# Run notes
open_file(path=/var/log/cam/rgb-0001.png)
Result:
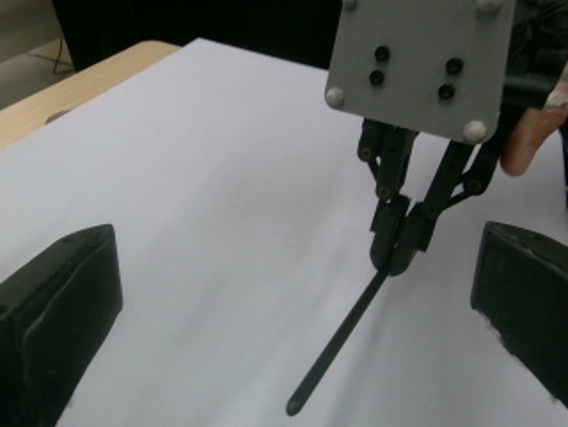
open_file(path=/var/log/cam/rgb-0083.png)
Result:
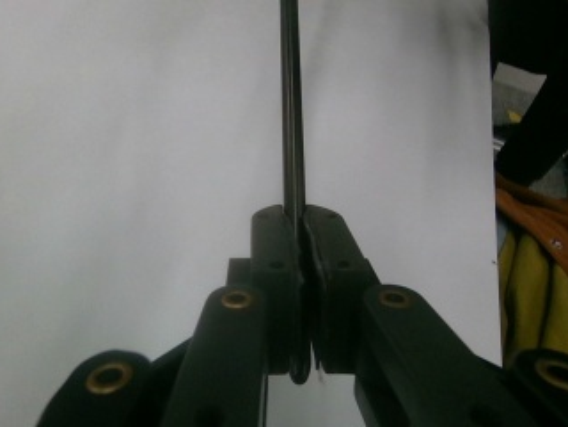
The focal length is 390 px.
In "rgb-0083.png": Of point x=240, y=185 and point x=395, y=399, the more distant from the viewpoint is point x=240, y=185.
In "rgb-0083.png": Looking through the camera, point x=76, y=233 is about seven inches away.
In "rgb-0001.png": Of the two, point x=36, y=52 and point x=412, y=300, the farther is point x=36, y=52.
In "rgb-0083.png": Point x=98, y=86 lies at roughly nine inches from the camera.
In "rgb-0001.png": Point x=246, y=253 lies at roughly eleven inches from the camera.
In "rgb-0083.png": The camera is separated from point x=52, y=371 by six inches.
